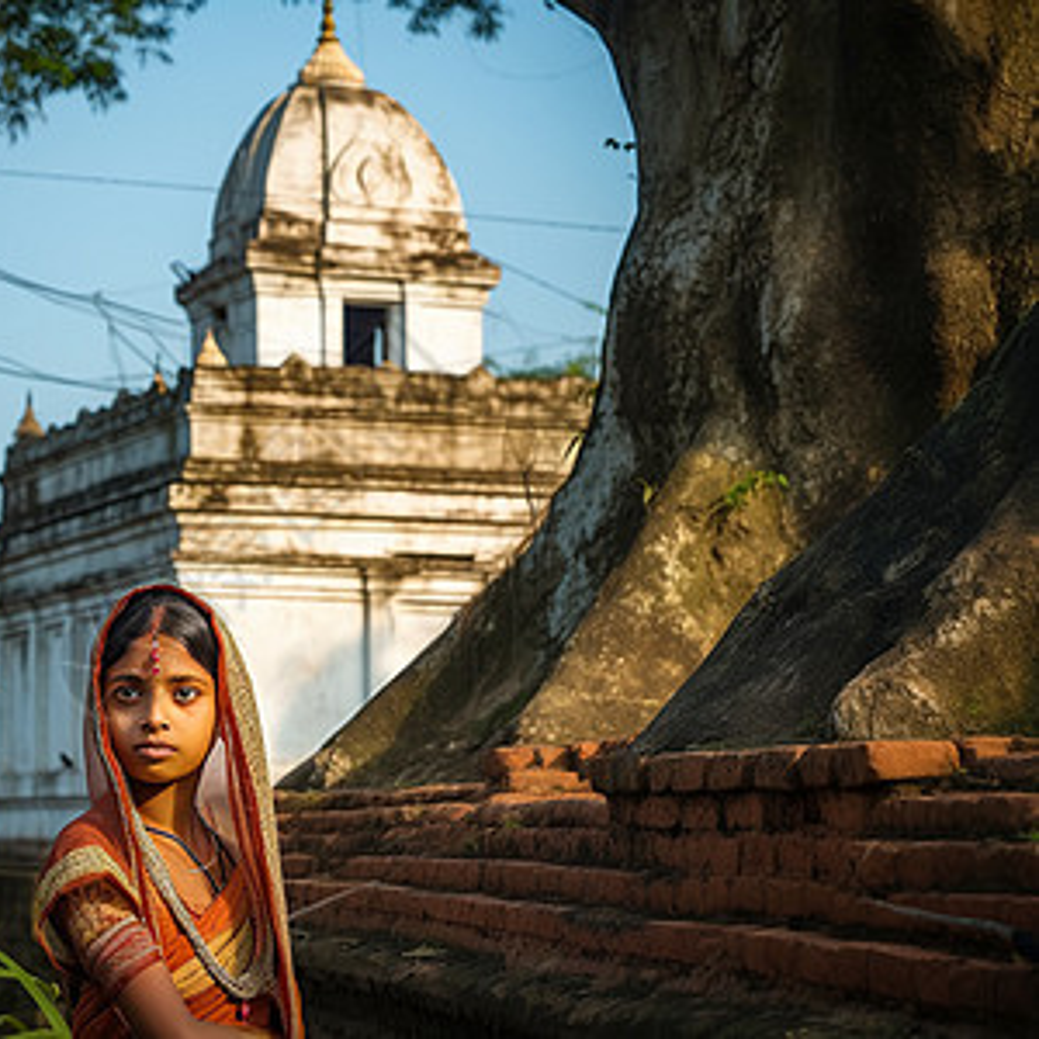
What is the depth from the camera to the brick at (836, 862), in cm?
404.7
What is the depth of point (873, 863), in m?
3.918
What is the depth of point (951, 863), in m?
3.786
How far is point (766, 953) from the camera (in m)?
4.076
